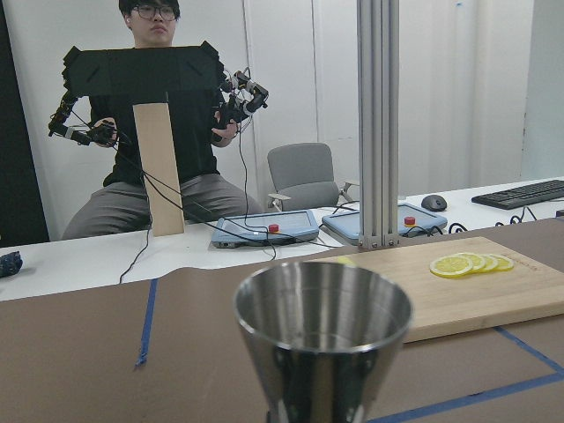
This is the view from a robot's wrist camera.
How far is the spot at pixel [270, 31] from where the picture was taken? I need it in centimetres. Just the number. 244.0
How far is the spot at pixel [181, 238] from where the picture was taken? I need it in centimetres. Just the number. 122.3
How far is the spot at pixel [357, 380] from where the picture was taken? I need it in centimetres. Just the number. 20.7
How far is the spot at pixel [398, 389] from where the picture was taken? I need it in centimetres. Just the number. 38.6
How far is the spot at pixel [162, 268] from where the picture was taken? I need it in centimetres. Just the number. 100.6
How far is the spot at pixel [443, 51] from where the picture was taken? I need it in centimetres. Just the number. 267.8
